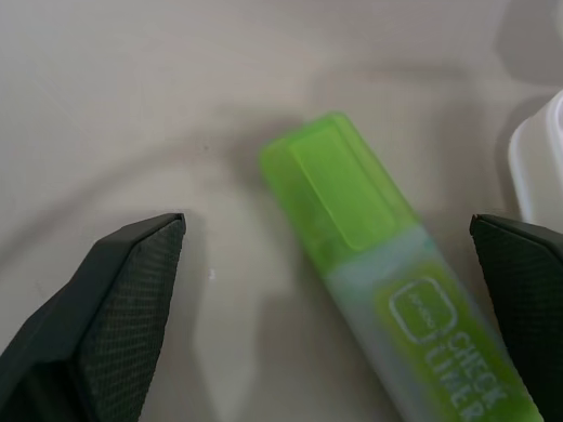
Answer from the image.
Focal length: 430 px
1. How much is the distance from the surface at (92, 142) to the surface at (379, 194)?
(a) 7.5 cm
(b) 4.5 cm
a
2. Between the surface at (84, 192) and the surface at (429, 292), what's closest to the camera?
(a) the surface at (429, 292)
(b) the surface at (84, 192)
a
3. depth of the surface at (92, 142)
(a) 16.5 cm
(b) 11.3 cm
b
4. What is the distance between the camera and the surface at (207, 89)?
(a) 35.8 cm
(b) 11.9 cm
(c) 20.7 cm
b
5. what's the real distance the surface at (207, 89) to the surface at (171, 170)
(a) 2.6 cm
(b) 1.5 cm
a
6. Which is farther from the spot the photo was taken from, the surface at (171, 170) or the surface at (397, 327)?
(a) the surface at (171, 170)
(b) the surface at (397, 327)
a
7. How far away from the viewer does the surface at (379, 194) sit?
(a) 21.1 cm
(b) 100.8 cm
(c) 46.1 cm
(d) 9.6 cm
d
